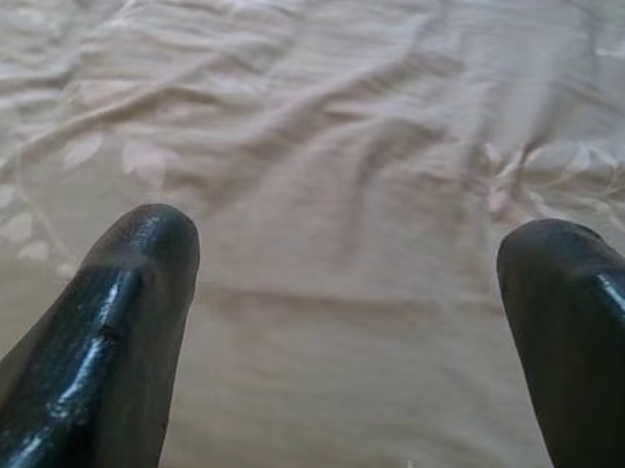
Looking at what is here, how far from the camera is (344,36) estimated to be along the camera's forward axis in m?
0.473

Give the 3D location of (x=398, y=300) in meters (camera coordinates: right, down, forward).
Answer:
(0.049, 0.038, 0.332)

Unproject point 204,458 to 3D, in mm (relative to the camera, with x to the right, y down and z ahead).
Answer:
(-51, 105, 273)

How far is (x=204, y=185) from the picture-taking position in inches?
14.15

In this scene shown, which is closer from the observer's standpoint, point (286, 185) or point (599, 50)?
point (286, 185)

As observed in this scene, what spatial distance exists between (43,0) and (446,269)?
1.209ft

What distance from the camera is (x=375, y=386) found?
30.2cm

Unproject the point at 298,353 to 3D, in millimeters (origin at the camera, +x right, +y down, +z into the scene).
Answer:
(-8, 63, 306)

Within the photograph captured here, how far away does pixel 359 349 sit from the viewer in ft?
1.024

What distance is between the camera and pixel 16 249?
315mm

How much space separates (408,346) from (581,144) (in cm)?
23.0

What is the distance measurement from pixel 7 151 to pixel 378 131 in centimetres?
24.3

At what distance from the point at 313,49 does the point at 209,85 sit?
0.096m

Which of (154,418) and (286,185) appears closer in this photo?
(154,418)

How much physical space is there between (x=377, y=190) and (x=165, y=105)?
157mm

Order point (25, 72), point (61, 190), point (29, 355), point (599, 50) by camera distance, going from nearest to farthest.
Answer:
point (29, 355) → point (61, 190) → point (25, 72) → point (599, 50)

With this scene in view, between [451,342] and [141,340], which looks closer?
[141,340]

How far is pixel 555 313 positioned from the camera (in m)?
0.083

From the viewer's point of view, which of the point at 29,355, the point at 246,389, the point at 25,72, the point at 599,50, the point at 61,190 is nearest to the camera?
the point at 29,355

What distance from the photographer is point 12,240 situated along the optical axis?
0.318m

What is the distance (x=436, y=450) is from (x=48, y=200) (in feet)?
0.837

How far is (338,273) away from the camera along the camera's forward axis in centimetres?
33.7

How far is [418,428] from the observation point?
29.3 centimetres
